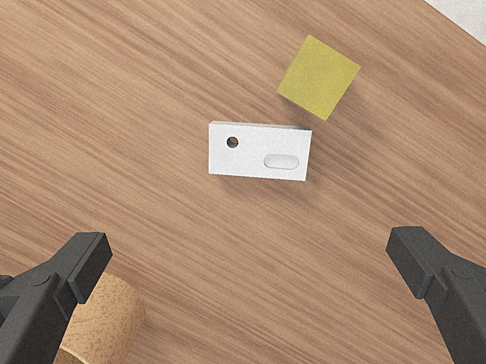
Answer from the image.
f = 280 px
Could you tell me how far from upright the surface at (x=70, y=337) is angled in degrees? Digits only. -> 0
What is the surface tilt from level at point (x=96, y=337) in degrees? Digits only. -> 90
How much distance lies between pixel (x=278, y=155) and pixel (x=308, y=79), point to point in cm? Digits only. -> 7
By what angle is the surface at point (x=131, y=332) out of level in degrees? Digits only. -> 89
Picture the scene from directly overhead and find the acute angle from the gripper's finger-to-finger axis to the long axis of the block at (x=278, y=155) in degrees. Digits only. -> 4
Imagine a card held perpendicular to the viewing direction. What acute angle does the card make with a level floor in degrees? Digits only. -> 20
